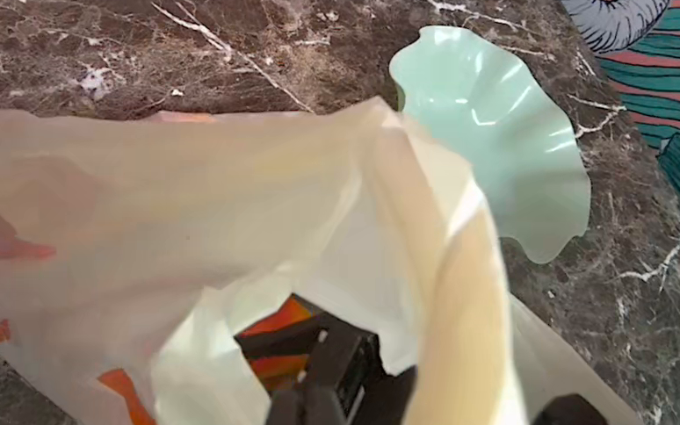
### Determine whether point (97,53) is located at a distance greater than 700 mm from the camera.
No.

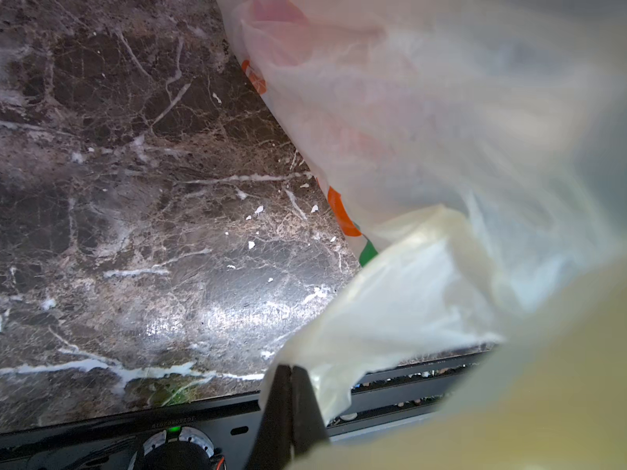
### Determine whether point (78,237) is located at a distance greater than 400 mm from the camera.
No.

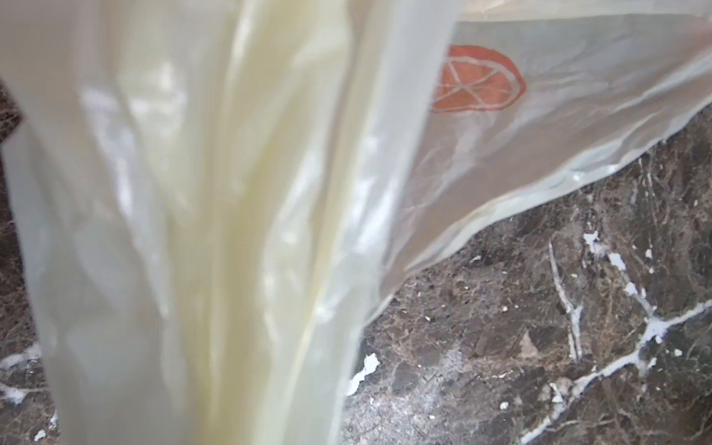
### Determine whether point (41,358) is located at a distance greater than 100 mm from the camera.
Yes.

